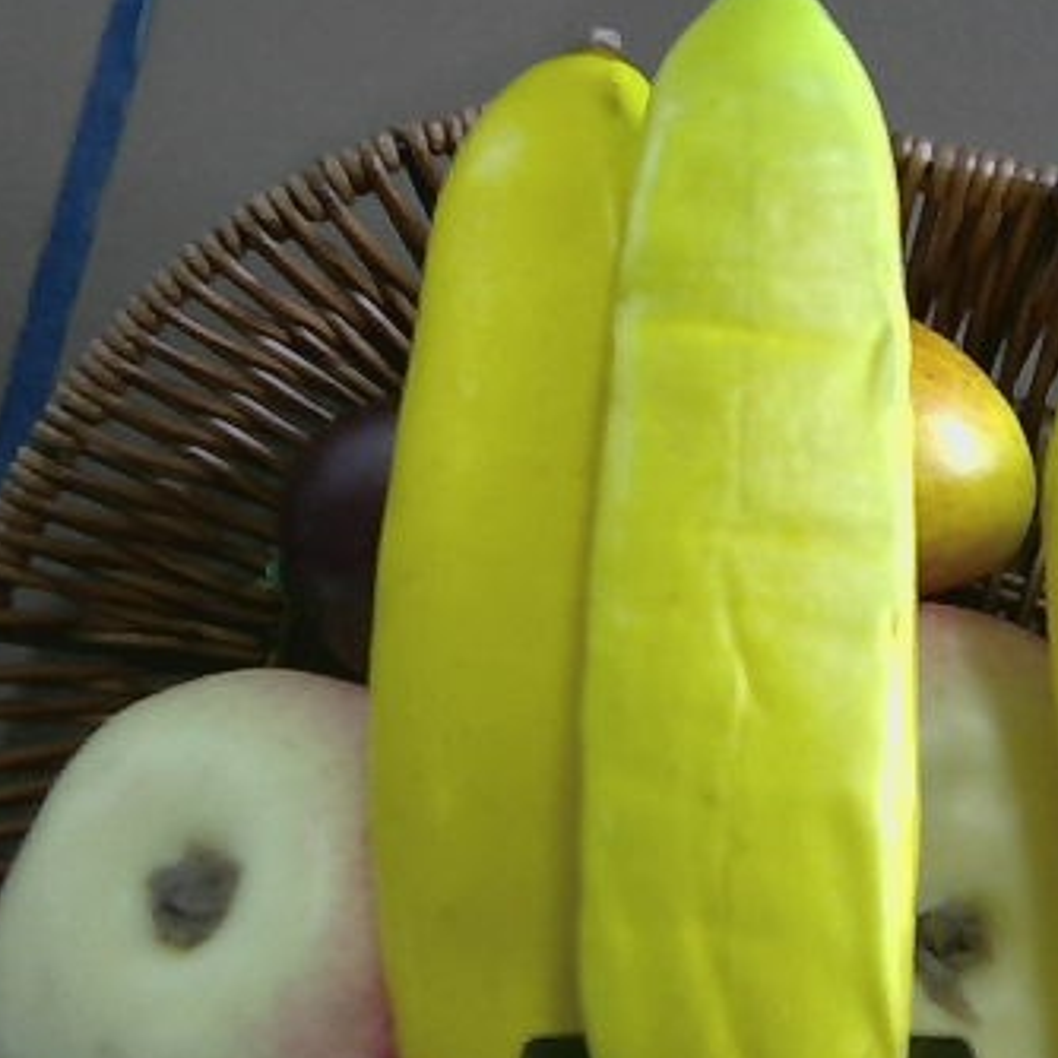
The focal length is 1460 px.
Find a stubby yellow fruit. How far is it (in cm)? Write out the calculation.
Position in the image: (970, 451)
Edges: (974, 362), (974, 578)
Apparent size = 578 - 362 = 216 px
True size ≈ 3.4 cm
Distance from the camera = focal length · true size / apparent size = 1460 · 3.4 / 216 = 23.0 cm
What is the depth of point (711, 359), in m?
0.131
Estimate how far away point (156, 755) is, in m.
0.206
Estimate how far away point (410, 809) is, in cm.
15.7
